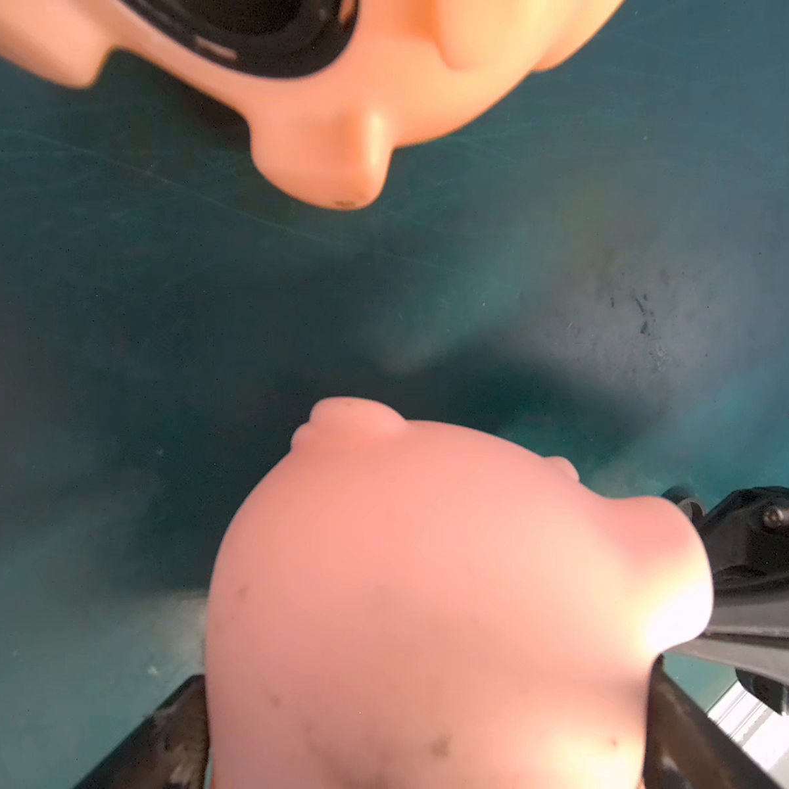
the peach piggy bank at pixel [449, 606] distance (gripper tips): 3 centimetres
